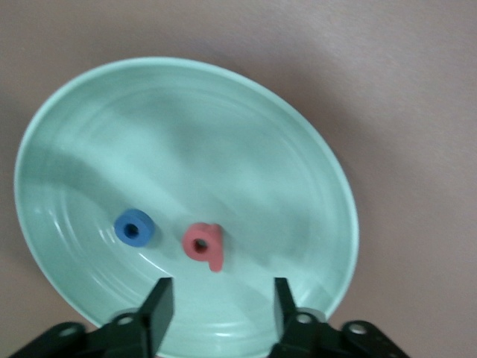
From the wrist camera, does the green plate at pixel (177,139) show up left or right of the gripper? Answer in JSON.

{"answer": "left"}

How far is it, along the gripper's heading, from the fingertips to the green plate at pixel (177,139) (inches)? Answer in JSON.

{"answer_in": 0.4}

